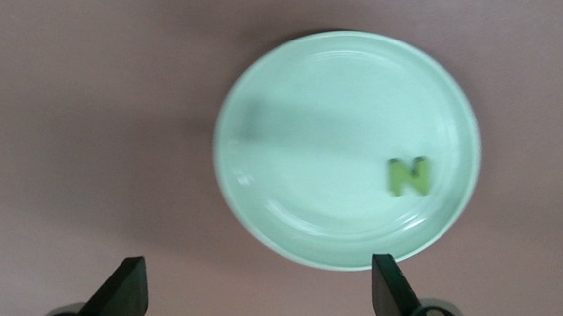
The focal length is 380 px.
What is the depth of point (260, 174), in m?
0.33
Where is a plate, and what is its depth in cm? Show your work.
Pixel: (347, 146)
Opposite edges: (213, 150), (480, 150)
Size in pixels = 480 - 213 = 267 px
Real size: about 19.9 cm
Distance from the camera = focal length * real size / size in pixels = 380 * 19.9 / 267 = 28.3 cm
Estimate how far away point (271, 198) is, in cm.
33.0
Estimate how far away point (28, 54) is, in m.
0.33
